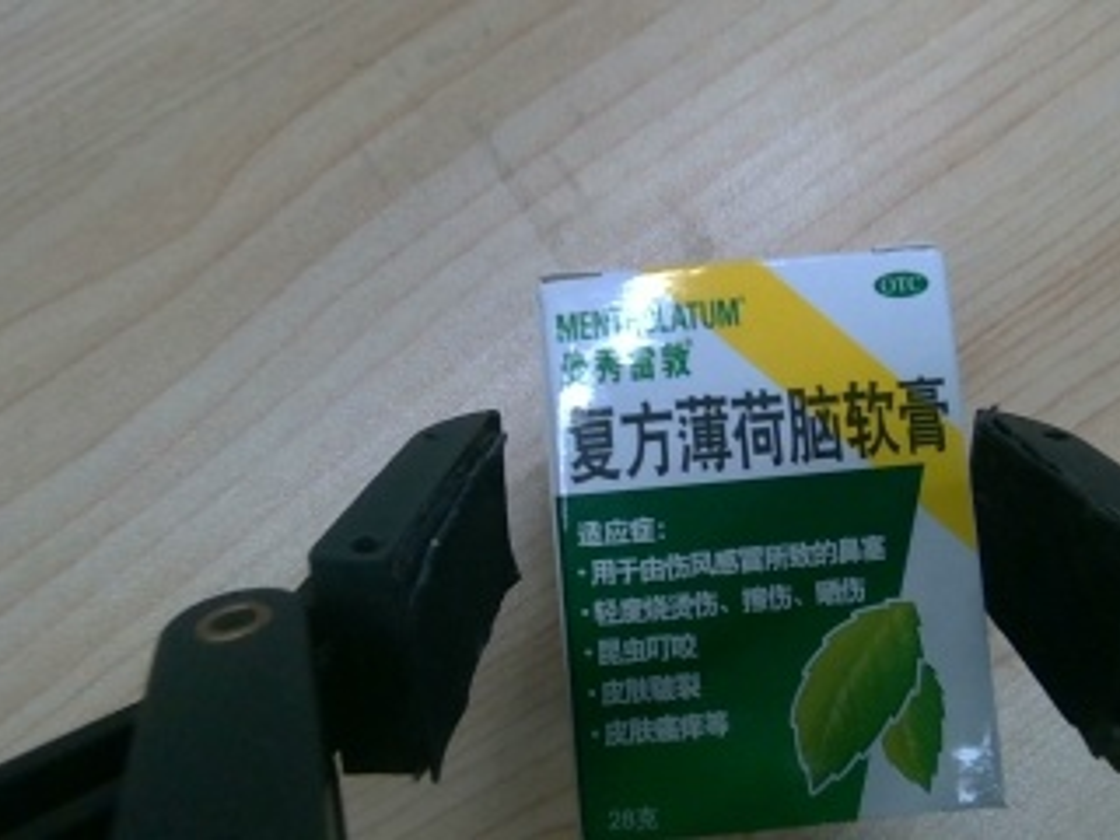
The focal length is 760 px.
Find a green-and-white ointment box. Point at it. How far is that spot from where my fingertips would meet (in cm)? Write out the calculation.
Where the fingertips would meet: pixel (723, 471), depth ≈ 11.4 cm
Green-and-white ointment box: pixel (768, 547), depth ≈ 7.9 cm
Forward = object depth − fingertip depth = 7.9 − 11.4 = -3.5 cm
Right of the fingertips ≈ 0.2 cm
Down from the fingertips ≈ 0.6 cm
Straight-line distance = √(forward² + right² + down²) = √((-3.5)² + 0.2² + 0.6²) = 3.6 cm
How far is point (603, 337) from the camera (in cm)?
8.1
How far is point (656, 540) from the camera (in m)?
0.079
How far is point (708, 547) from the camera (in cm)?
7.9
